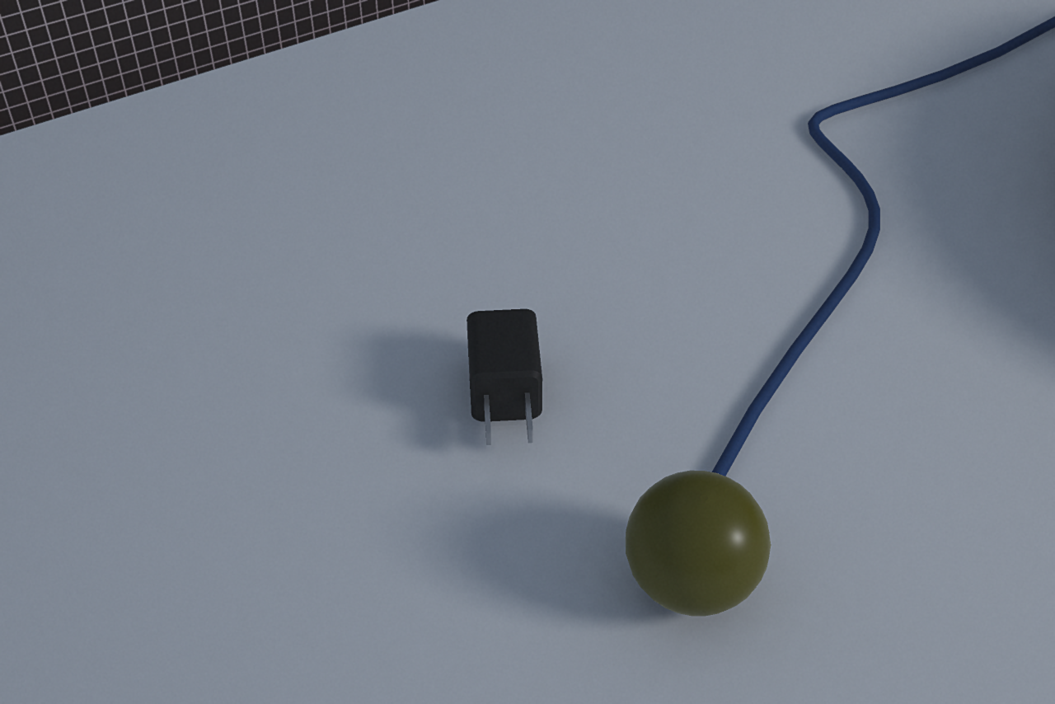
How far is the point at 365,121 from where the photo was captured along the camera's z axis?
545mm

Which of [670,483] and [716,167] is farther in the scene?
[716,167]

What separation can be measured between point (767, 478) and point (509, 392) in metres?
0.083

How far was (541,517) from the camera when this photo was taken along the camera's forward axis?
407mm

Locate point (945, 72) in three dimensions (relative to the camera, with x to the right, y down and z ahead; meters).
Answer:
(0.172, -0.115, 0.561)

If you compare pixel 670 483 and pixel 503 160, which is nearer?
pixel 670 483

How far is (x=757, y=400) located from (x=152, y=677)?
20.0 cm

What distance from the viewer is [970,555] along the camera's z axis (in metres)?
0.398

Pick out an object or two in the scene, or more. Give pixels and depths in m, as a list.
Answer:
- ball [697, 542]: 0.357 m

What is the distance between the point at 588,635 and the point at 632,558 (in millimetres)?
27

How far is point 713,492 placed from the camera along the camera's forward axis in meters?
0.364

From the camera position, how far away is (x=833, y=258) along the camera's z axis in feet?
1.600

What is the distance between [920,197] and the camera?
0.511 m

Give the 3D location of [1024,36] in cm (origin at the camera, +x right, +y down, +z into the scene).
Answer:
(21.1, -13.4, 58.0)

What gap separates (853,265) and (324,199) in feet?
0.640

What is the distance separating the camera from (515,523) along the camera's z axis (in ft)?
1.331

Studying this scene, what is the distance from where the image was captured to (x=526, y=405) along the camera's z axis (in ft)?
1.375

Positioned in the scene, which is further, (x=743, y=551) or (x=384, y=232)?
(x=384, y=232)
